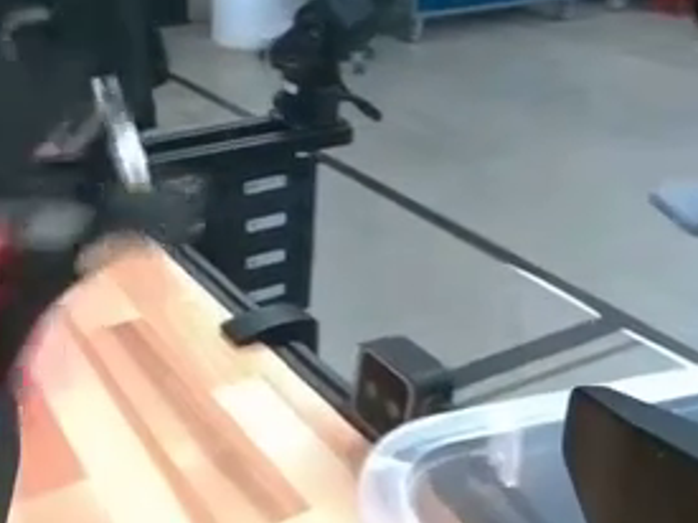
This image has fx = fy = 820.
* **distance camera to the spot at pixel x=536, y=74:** 4580mm
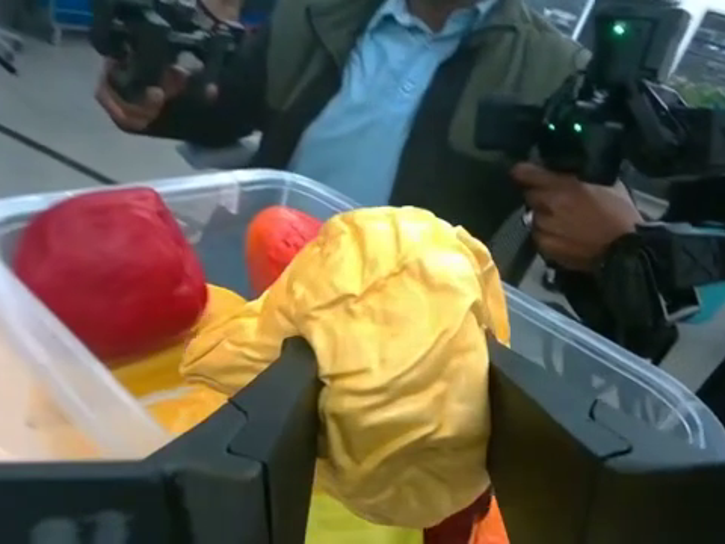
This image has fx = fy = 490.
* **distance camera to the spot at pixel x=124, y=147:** 2815mm
